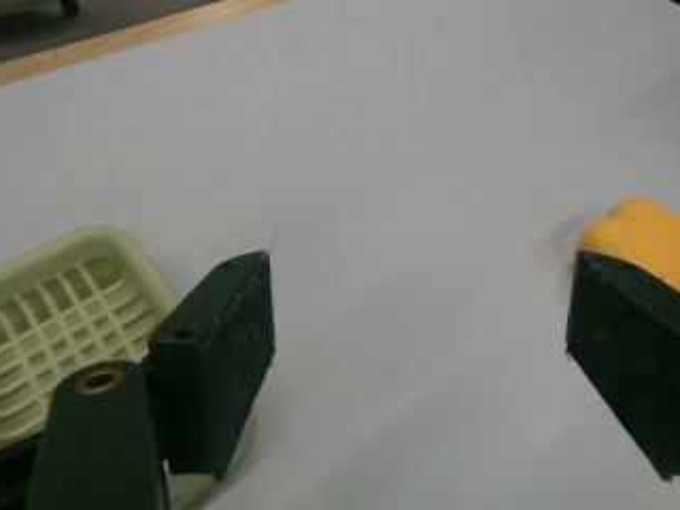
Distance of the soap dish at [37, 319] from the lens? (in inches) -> I'd estimate 8.1 in.
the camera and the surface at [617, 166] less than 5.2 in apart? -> no
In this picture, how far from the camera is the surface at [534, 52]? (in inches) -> That's 14.1 in.
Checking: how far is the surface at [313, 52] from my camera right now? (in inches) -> 14.0 in from the camera.
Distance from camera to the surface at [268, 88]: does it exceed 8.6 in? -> yes
